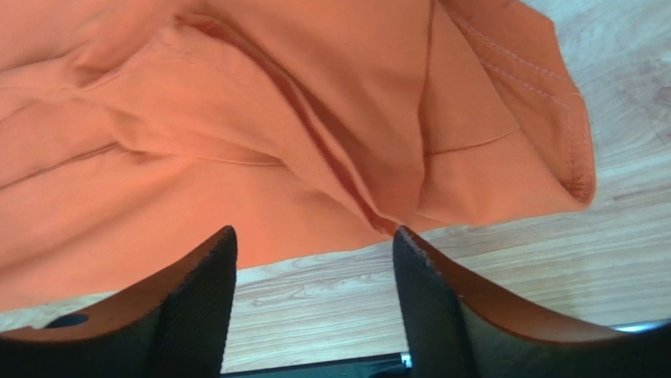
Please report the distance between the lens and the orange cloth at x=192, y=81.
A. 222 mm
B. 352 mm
A. 222 mm
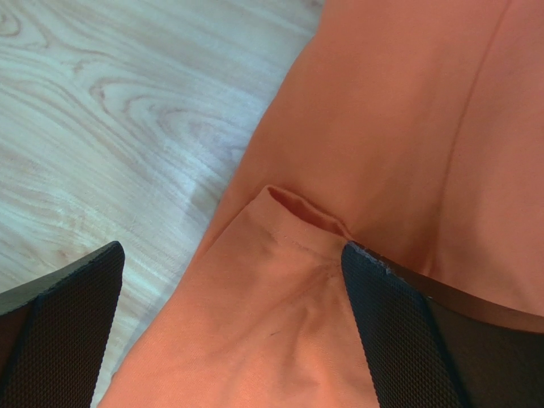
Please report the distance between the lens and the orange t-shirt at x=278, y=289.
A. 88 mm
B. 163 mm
B. 163 mm
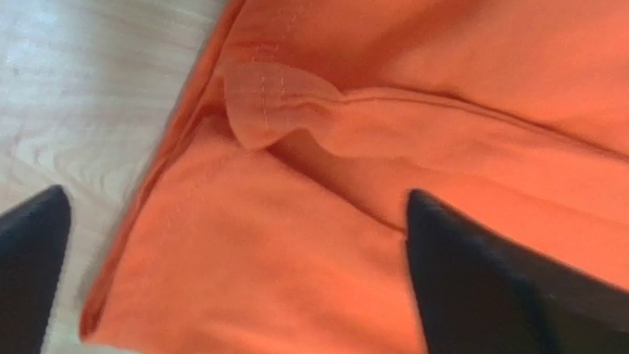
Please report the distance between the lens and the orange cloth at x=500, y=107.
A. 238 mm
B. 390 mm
A. 238 mm
